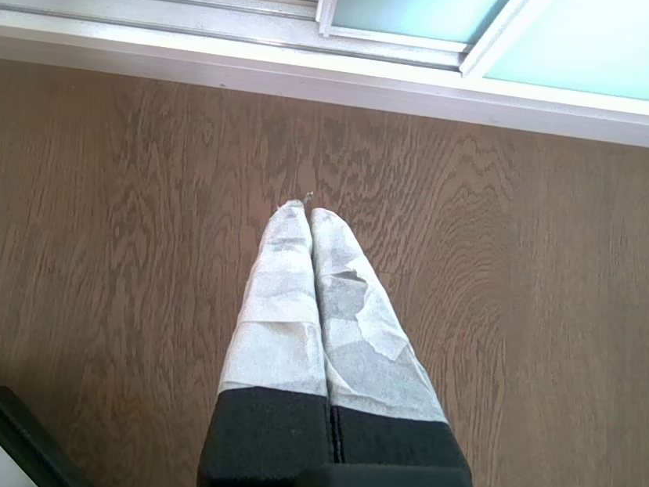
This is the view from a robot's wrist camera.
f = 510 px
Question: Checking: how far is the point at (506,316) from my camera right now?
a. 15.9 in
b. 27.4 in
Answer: b

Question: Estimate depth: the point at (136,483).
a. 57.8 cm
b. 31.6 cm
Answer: a

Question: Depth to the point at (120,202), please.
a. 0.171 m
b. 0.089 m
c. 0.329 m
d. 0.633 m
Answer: d

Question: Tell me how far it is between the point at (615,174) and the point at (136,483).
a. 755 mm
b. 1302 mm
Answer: a

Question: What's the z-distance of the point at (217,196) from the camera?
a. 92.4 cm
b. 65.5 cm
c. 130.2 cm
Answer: b

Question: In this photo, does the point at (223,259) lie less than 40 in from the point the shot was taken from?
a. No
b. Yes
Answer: b

